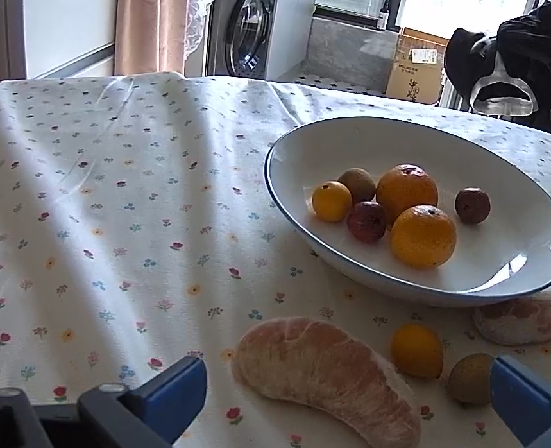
Prompt: Depth check: is the point at (43, 184) in front of the point at (309, 128) from the camera's point of view?
(1) Yes
(2) No
Response: 1

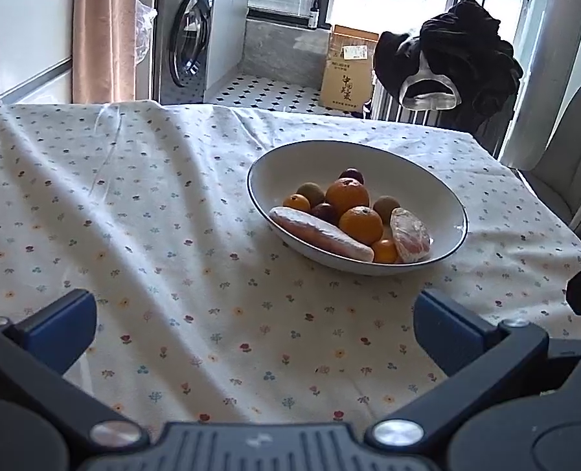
Prompt: Depth check: is the point at (75, 9) in front of the point at (41, 199) from the camera's point of view?
(1) No
(2) Yes
Response: 1

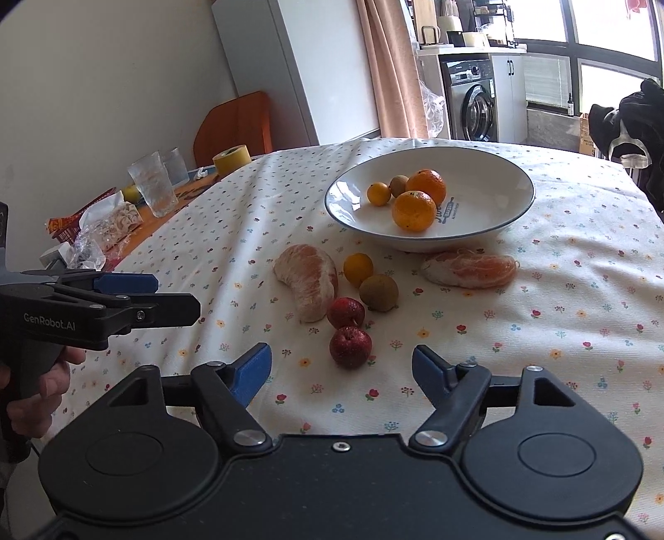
Prompt: Depth check: is the point at (318, 277) in front of the point at (186, 115) from the camera's point of view?
(1) No
(2) Yes
Response: 2

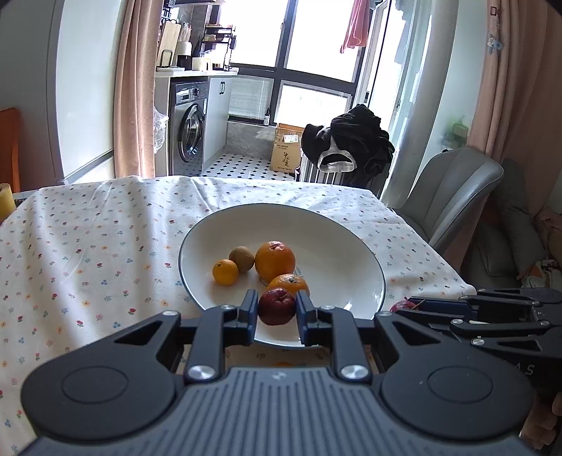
Prompt: Depth check: is the point at (420, 103) in front of the point at (228, 73) from the camera's point of view?
(1) Yes
(2) No
Response: 1

